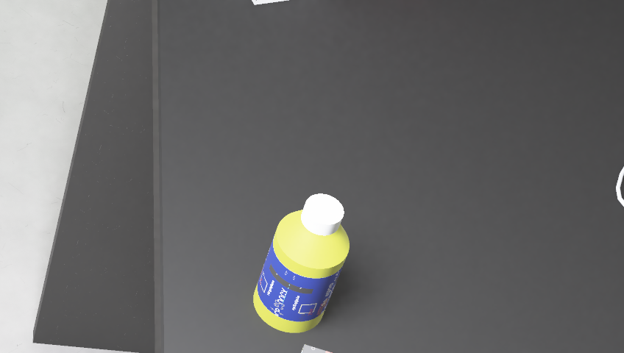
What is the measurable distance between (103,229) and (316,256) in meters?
0.882

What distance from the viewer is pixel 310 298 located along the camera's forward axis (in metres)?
1.480

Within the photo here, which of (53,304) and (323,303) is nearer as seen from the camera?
(323,303)

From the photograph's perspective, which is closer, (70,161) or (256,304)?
(256,304)

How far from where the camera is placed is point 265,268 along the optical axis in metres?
1.491

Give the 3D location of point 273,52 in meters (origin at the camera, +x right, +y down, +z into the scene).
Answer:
(-0.034, -0.110, 1.715)

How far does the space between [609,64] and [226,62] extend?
376 mm

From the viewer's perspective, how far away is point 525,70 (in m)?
1.779

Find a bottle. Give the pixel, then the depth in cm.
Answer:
[302, 266], 145.1 cm

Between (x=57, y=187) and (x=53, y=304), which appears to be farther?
(x=57, y=187)

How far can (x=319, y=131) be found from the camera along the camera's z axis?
166.4 centimetres

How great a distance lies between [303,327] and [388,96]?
0.945ft

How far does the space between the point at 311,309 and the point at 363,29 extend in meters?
0.364

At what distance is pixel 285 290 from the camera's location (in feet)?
4.843

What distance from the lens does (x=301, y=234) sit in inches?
57.03

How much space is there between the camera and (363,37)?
175.7 centimetres

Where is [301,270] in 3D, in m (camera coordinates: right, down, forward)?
(-0.008, 0.071, 1.455)

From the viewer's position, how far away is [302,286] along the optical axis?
57.78 inches
